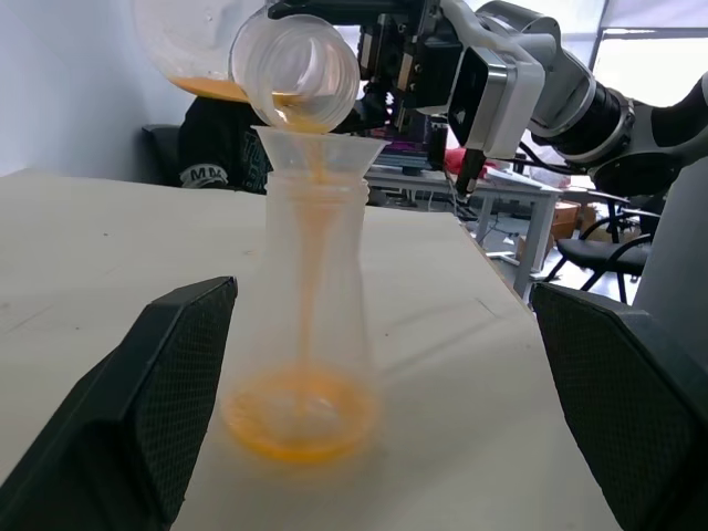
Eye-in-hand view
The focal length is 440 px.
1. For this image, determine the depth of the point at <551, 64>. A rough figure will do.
It's roughly 29 cm from the lens.
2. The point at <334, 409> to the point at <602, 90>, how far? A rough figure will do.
It comes to 29 cm.
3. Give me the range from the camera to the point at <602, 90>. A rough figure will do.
32 cm.
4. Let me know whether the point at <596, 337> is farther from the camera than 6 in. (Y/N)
N
